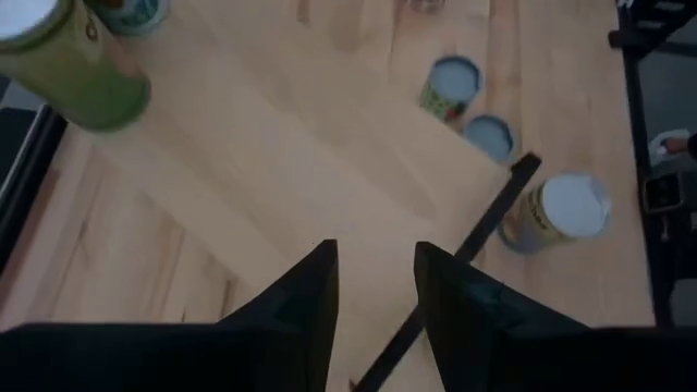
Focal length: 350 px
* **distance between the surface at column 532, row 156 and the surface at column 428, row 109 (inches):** 8.5
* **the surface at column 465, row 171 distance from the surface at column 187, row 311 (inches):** 12.4
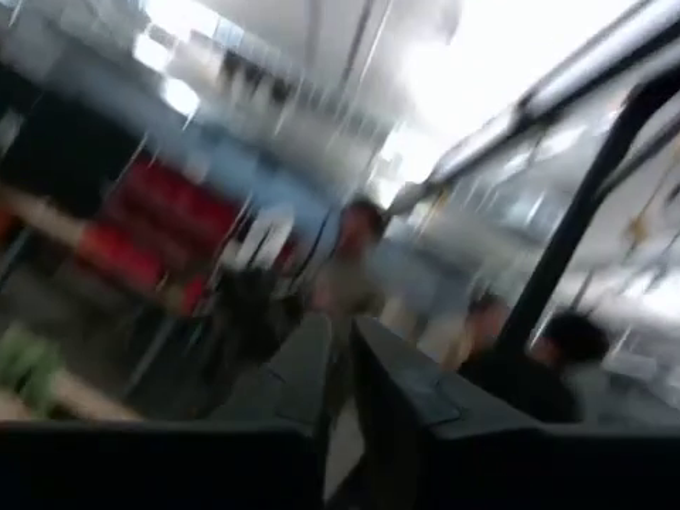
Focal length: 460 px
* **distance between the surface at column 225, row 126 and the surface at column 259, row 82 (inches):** 17.9
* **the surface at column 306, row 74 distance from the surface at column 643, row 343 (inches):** 126.4
